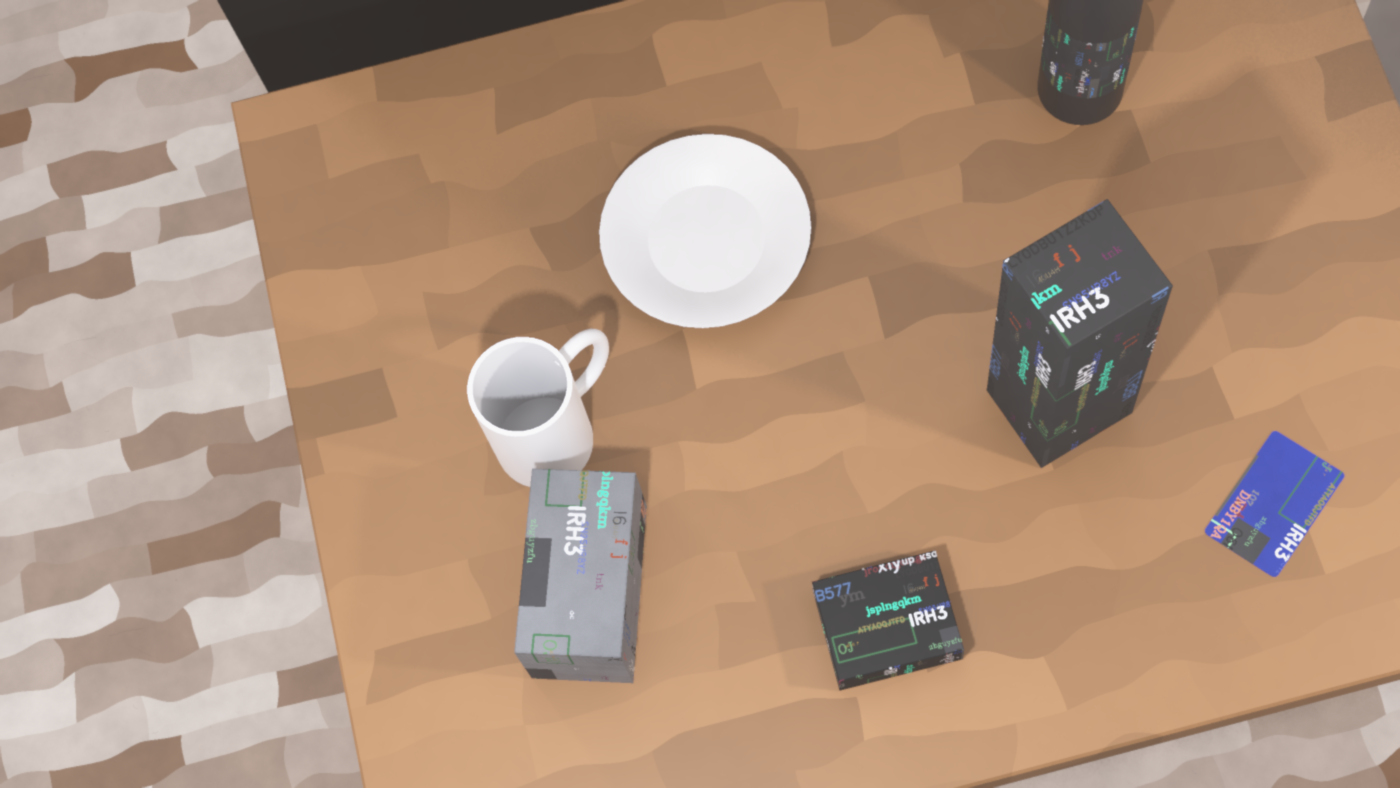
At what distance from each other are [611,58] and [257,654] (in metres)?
0.875

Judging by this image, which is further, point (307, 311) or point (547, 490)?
point (307, 311)

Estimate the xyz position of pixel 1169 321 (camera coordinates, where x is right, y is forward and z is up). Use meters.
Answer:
(0.315, 1.463, 0.049)

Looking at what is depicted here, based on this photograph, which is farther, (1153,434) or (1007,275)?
(1153,434)

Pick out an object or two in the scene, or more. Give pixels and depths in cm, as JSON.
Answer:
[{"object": "box", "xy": [581, 576], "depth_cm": 135.8}]

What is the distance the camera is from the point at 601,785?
1385mm

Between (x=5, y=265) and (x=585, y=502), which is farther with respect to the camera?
(x=5, y=265)

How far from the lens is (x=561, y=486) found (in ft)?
4.525

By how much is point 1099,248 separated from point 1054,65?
0.826 ft

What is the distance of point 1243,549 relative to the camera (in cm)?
140.5

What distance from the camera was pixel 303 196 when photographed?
154.7cm

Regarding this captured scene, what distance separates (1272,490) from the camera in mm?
1417

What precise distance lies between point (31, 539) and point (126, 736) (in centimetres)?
23.7

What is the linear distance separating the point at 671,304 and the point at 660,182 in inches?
3.69

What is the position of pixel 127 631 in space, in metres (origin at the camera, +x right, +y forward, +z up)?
(-0.576, 2.195, -0.239)

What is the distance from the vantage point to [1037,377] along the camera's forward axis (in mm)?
1322

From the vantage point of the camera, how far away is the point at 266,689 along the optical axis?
2.163 meters

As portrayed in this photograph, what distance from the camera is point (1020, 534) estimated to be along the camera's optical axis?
142.1 cm
